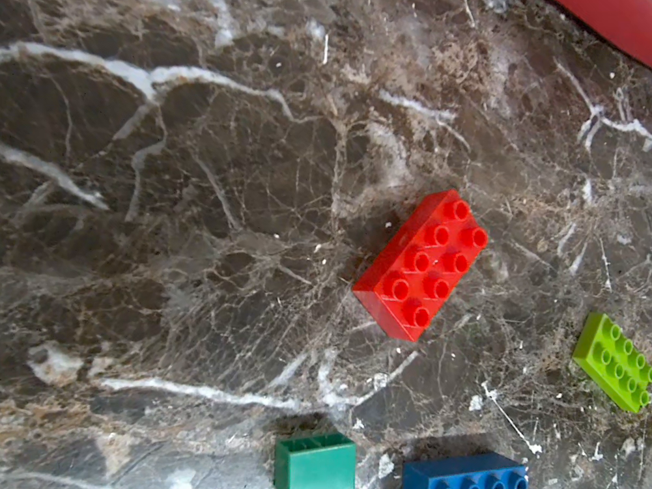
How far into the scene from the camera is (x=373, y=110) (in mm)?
215

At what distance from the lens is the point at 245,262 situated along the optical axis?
0.181 meters

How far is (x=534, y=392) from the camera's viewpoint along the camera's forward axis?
25.8 centimetres

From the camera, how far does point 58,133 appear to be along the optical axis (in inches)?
5.96

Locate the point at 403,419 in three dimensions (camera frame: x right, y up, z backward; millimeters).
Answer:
(38, -81, -214)

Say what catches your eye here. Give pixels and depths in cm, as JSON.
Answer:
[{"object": "dark-green brick", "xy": [314, 467], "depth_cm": 17.3}]

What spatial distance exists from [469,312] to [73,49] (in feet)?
0.689

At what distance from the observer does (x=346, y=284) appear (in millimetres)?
203

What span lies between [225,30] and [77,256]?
0.102 m

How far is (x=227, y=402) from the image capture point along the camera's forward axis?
0.174 m

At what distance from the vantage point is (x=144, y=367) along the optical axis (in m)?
0.159

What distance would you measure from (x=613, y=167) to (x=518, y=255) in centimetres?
10.5

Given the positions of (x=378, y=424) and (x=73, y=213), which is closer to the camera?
(x=73, y=213)

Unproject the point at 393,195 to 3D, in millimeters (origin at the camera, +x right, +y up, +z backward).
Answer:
(32, 22, -218)

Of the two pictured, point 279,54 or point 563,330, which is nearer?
point 279,54

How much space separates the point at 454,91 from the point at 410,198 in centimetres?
6.2

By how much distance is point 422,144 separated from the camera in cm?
22.8

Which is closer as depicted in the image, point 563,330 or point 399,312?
point 399,312
